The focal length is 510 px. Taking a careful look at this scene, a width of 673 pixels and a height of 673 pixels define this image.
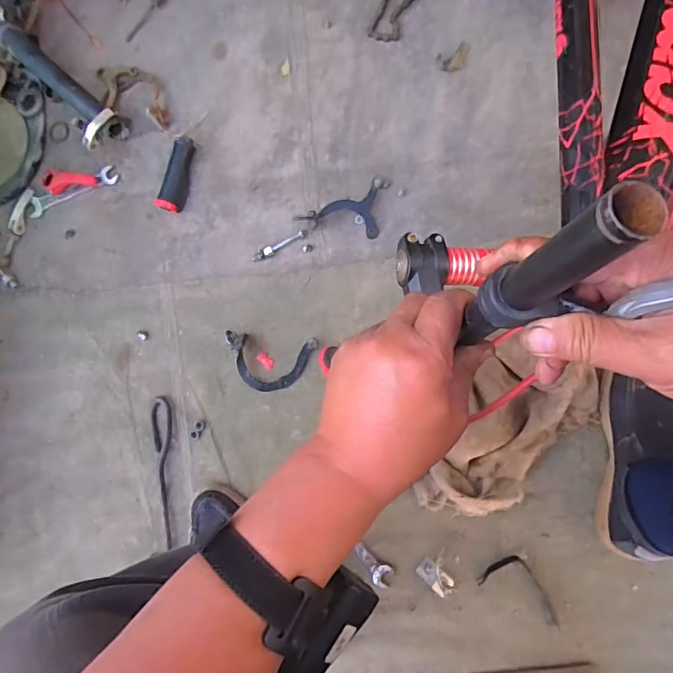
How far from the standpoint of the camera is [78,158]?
749 mm

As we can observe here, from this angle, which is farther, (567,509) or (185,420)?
(185,420)

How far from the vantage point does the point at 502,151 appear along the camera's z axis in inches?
26.11

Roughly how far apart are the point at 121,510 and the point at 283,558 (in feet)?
1.958

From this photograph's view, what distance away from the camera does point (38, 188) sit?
0.752 metres

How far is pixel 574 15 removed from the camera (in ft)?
1.600

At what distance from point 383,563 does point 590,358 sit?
0.544 metres

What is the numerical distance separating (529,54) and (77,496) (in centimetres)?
88.9

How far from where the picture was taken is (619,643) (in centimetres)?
63.4

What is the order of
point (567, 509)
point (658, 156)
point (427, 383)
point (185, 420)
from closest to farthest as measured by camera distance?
1. point (427, 383)
2. point (658, 156)
3. point (567, 509)
4. point (185, 420)

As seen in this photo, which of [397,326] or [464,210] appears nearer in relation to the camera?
[397,326]

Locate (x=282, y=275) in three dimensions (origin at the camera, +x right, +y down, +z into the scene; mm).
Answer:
(-76, -86, 711)

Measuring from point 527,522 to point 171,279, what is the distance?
59.0cm

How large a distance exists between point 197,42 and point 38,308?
1.478ft

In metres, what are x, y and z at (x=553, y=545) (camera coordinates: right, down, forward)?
(0.280, 0.270, 0.654)

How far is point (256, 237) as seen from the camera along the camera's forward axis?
2.335ft

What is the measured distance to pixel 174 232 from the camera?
0.731 meters

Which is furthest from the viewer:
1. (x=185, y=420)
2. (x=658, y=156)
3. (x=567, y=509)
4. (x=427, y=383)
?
(x=185, y=420)

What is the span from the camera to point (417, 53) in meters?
0.670

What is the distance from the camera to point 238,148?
71.4 cm

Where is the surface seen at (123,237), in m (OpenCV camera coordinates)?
(-0.312, -0.144, 0.740)

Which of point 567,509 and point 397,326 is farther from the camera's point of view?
point 567,509

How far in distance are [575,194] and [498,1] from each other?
35.9cm
